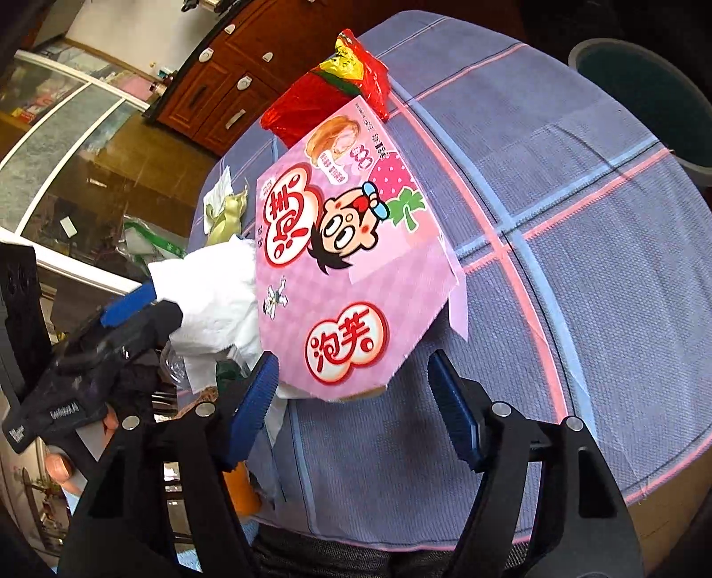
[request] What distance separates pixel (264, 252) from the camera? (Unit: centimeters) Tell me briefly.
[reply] Along the camera's viewing axis, pixel (264, 252) is 16.3 centimeters out.
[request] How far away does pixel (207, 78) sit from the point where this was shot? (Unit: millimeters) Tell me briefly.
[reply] The camera sees pixel (207, 78) at a depth of 750 millimeters.
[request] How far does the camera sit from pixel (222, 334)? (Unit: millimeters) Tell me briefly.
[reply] From the viewpoint of this photo, pixel (222, 334) is 177 millimeters away.
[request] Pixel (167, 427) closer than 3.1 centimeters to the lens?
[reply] No.
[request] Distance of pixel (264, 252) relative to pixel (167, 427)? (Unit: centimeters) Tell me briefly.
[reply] Measured point to point, pixel (167, 427) and pixel (264, 252) are 11.9 centimeters apart.
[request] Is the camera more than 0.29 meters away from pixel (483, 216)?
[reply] No.
